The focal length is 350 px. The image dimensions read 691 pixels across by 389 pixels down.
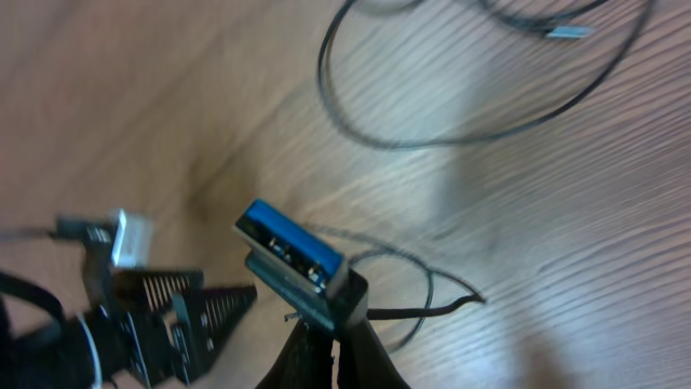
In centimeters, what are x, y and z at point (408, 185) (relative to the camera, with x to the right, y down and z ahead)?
(6.9, -0.8, 36.5)

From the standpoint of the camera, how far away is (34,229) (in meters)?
0.562

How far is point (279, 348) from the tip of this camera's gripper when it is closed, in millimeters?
419

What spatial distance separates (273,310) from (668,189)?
1.413 feet

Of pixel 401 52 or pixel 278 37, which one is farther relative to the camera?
pixel 278 37

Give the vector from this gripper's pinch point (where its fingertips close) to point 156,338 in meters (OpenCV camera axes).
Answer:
(-0.136, 0.072, 0.160)

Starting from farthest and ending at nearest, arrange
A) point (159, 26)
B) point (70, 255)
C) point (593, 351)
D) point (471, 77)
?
1. point (70, 255)
2. point (159, 26)
3. point (593, 351)
4. point (471, 77)

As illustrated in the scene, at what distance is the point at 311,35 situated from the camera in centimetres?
36.0

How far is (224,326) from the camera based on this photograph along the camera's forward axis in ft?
0.923

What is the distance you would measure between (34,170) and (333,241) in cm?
48.7

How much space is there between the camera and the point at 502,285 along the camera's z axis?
0.359 m

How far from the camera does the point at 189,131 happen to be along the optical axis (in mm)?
431

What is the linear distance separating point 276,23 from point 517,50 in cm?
23.8

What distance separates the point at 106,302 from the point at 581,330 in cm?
43.0

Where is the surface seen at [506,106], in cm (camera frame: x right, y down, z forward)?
(15.2, -8.0, 32.1)

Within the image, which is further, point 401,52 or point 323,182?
point 323,182

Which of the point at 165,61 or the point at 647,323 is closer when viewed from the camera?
the point at 647,323

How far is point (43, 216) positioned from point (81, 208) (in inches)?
3.49

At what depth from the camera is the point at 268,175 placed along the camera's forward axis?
41.2 cm

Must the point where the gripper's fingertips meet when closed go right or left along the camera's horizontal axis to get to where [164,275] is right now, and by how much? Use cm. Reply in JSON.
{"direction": "left", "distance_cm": 17.5}

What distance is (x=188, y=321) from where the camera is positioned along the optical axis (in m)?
0.249

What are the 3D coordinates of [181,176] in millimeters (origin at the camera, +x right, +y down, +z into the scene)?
(-207, -21, 450)

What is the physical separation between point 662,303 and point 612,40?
0.240 meters

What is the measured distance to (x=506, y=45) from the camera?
31.0 centimetres

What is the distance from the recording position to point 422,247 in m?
0.375

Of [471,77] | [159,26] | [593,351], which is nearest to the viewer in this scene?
[471,77]

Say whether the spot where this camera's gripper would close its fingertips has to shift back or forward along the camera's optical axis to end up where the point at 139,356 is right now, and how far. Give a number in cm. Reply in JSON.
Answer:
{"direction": "forward", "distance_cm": 15.7}
